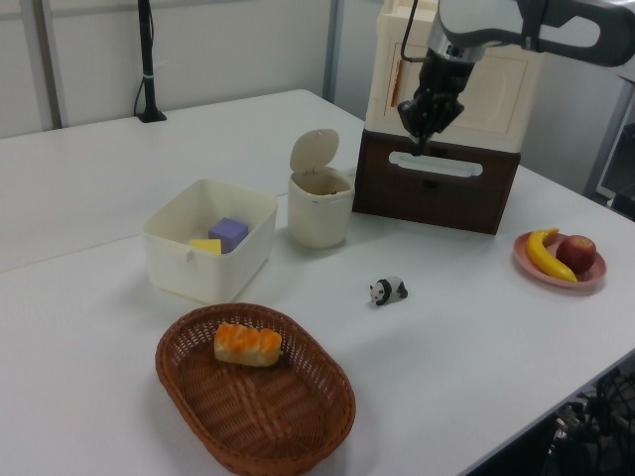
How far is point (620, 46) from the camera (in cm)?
61.6
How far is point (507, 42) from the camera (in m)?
0.704
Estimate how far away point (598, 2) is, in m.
0.628
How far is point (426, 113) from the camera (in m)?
0.960
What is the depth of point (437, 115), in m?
0.974
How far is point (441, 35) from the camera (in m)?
0.873
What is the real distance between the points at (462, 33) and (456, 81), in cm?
17.4
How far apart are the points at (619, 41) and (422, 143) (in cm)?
41.4
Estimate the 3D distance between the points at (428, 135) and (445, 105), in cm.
6.0
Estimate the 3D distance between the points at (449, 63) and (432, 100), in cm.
6.6
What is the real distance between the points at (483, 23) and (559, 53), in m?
0.100
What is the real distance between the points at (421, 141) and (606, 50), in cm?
39.6
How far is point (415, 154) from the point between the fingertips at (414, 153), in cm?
1.3
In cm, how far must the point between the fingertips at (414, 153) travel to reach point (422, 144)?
2.5
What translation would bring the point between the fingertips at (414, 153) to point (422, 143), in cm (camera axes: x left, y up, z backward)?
-1.0, 1.3, 2.3
